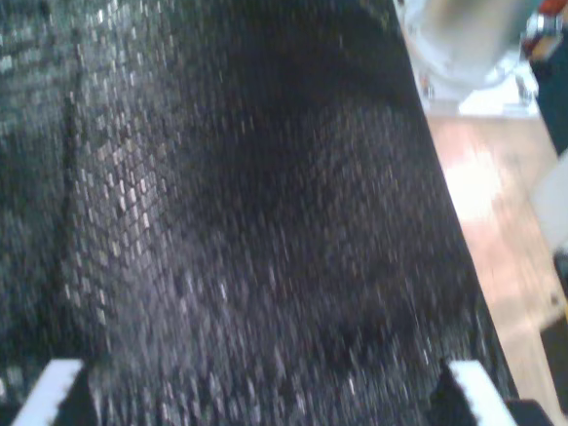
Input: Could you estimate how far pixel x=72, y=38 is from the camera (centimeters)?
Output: about 42.8cm
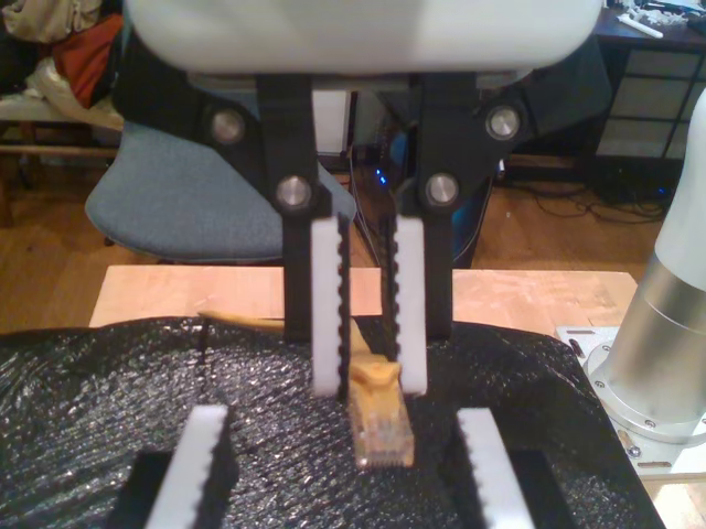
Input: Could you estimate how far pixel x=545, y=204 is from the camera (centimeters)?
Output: about 226.6cm
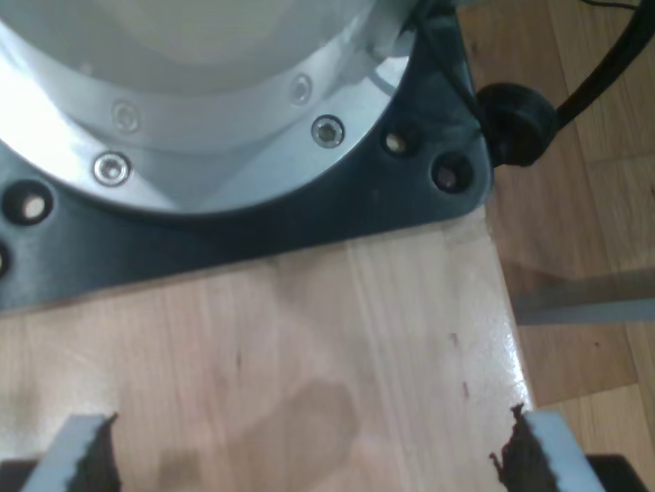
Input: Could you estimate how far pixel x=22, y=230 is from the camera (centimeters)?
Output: about 17.1cm
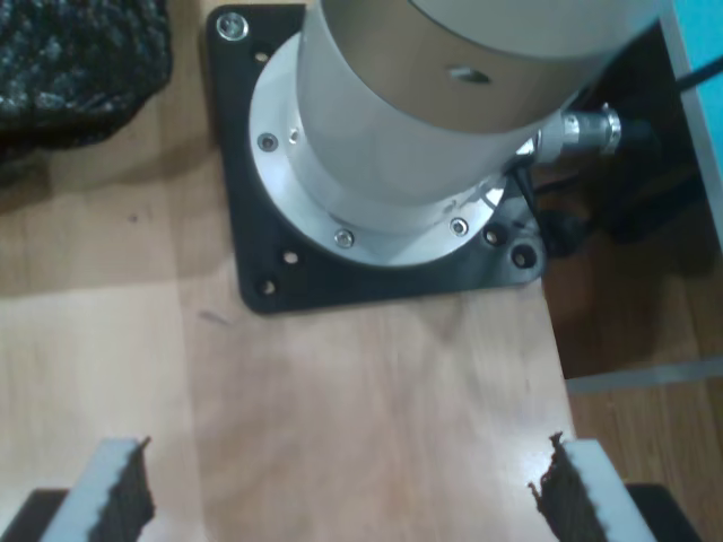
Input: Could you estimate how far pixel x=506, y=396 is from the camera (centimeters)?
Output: about 31.9cm
